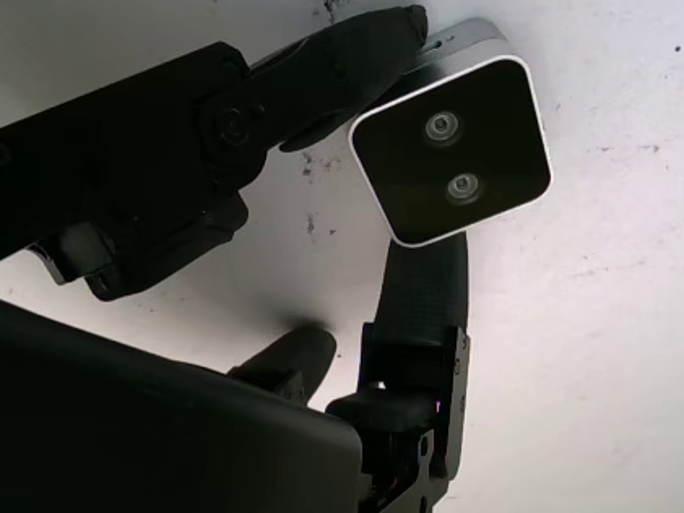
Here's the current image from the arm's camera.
(1) When you look at this picture and think about how far things are from the camera, which would you say is nearer, point (676, 254) or point (416, 140)? Answer in a sentence.
Solution: Between point (676, 254) and point (416, 140), the one more in the foreground is point (416, 140).
(2) State how much farther from the camera point (556, 481) is than point (189, 458). Measure in meters. Answer in a sentence.
Solution: Compared with point (189, 458), point (556, 481) is farther from the lens by 0.311m.
(3) Is point (626, 2) nearer than 0.3m to the camera or not? (Y/N)
Solution: Y
